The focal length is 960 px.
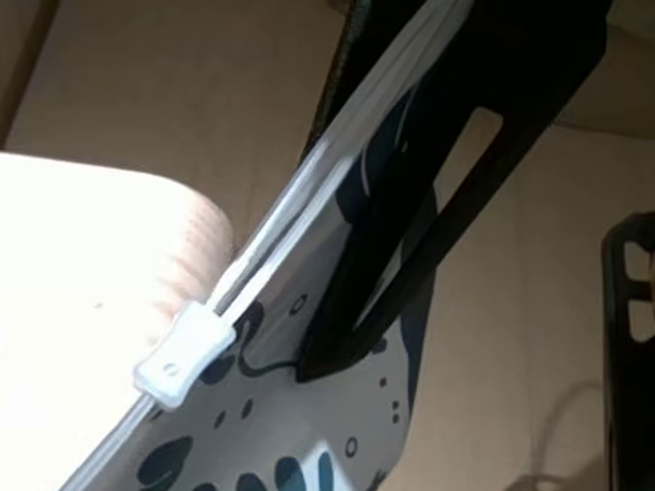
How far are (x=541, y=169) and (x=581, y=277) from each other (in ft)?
0.67

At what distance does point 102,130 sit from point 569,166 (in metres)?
0.71

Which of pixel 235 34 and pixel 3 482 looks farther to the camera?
pixel 235 34

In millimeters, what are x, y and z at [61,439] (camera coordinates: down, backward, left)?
(63, -303, 86)

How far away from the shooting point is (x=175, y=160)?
143.8 centimetres

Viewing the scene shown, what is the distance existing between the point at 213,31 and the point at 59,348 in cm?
137.2

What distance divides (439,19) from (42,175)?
27.3 cm

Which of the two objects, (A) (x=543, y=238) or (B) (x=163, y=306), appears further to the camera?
(A) (x=543, y=238)

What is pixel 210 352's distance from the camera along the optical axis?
0.385ft

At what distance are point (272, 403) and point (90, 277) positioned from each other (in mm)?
210

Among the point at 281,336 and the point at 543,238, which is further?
the point at 543,238

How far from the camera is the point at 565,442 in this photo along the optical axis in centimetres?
121.0

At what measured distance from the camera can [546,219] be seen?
145.2 centimetres

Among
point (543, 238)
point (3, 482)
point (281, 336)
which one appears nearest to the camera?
point (281, 336)

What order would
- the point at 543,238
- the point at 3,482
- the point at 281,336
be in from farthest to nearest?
the point at 543,238, the point at 3,482, the point at 281,336

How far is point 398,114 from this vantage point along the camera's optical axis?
14.4 cm

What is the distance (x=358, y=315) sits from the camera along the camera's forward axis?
6.17 inches

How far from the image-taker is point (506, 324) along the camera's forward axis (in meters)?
1.31

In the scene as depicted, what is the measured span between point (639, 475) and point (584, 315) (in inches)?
32.79

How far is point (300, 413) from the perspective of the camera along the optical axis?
0.16m

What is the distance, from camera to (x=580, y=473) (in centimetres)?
118.4

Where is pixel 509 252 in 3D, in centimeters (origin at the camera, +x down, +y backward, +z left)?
(1.2, -139.7, -25.4)

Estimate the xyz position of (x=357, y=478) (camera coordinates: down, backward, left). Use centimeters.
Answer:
(4.3, -17.7, -0.5)
